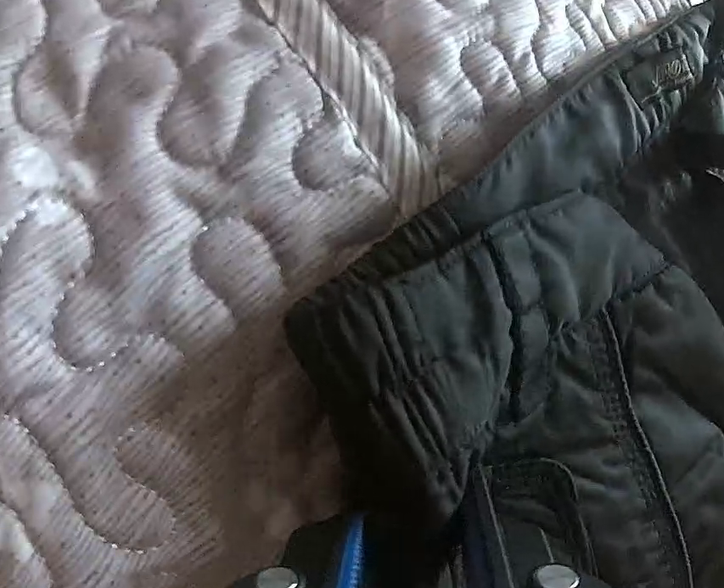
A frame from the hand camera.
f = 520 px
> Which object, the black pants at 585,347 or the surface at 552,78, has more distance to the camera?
surface at 552,78
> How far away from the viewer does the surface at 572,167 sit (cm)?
14.5
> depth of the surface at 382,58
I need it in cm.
12.9
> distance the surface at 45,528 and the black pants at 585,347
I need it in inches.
5.5
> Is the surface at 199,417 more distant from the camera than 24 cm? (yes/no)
No
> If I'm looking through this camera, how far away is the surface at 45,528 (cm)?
8.5
